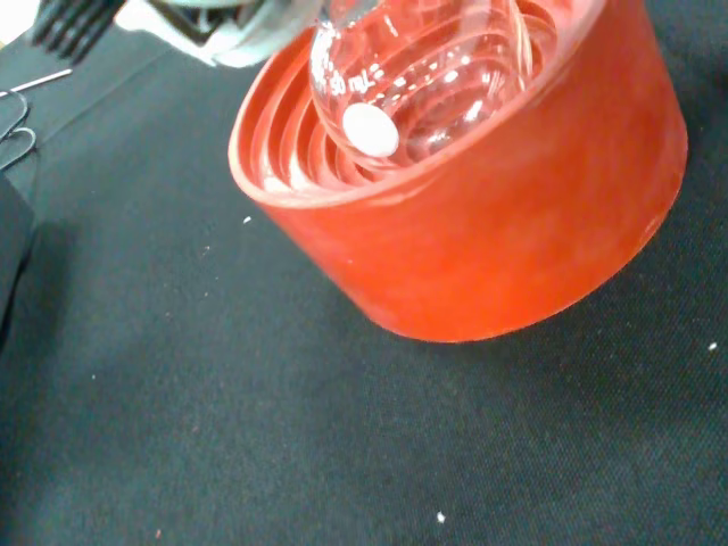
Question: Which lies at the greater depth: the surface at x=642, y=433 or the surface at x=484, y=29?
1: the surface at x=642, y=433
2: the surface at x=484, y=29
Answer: 2

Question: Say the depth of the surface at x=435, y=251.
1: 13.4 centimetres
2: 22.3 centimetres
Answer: 1

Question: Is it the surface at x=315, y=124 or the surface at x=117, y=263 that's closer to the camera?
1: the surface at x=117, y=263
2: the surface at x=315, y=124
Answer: 2

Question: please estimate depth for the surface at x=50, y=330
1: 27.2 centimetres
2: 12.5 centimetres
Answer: 1

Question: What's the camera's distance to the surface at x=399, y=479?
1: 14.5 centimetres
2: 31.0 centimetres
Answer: 1

